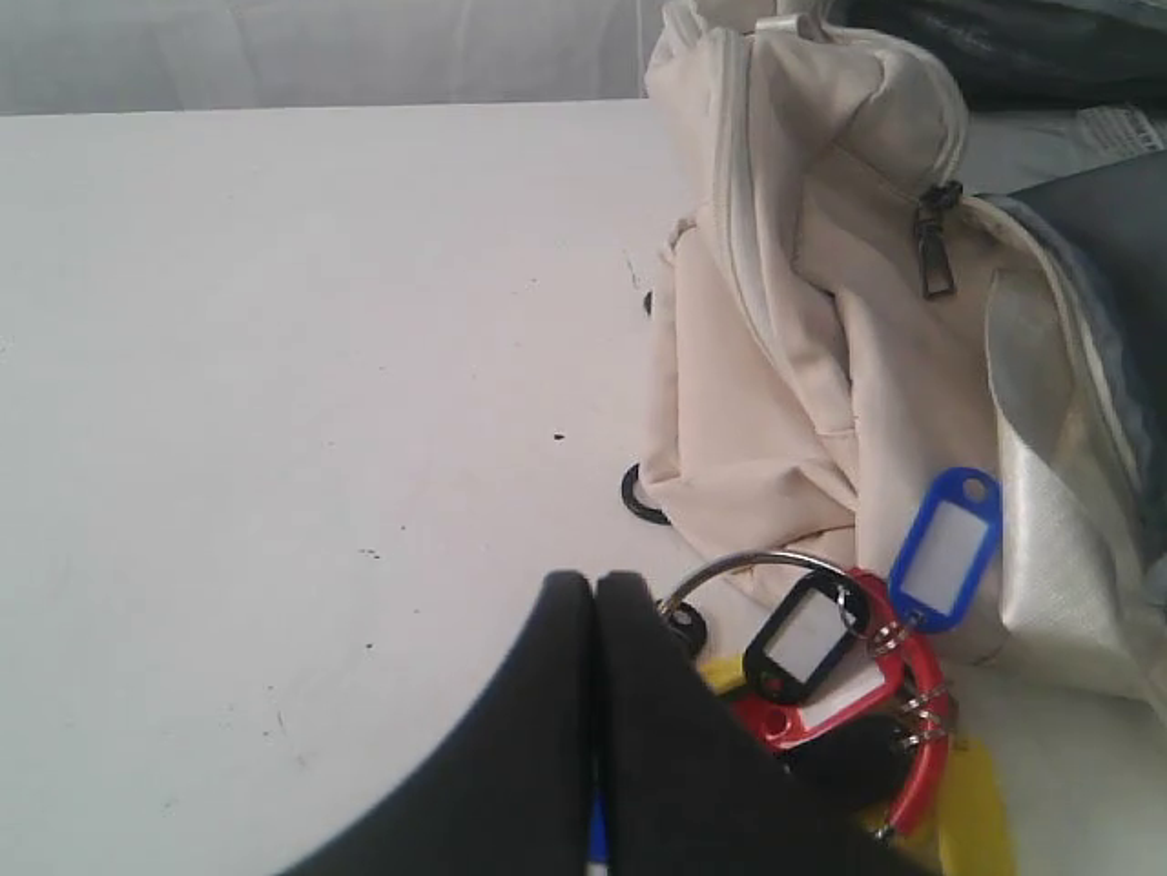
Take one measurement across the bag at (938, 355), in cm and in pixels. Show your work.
Actual span ≈ 18.0 cm
Endpoints: (653, 350), (1128, 359)
Span in pixels = √((1128 − 653)² + (359 − 350)²) = 475 px
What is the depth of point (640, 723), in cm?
8.0
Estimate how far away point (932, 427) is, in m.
0.262
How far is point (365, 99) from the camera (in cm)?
70.9
